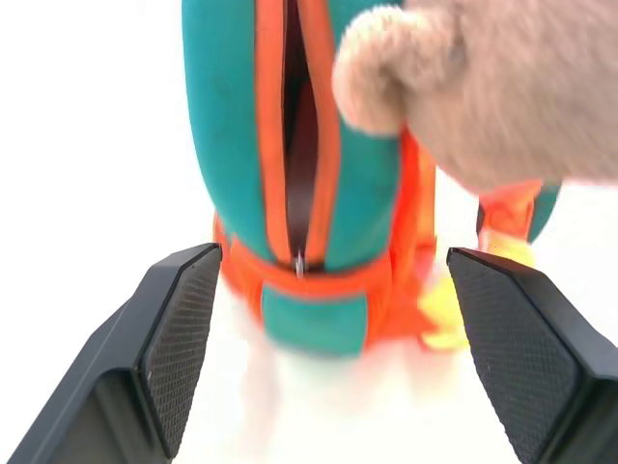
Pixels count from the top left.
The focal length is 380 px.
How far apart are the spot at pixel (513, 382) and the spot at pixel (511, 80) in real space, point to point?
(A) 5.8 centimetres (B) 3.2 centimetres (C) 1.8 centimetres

(A) 5.8 centimetres

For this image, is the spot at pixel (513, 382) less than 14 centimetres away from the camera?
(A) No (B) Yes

(B) Yes

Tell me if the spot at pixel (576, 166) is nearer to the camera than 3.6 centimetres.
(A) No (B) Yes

(A) No

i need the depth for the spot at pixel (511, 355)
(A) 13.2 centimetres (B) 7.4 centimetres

(B) 7.4 centimetres

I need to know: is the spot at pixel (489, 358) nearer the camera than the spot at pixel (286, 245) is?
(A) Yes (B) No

(A) Yes

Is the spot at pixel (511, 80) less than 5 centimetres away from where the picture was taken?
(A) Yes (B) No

(B) No

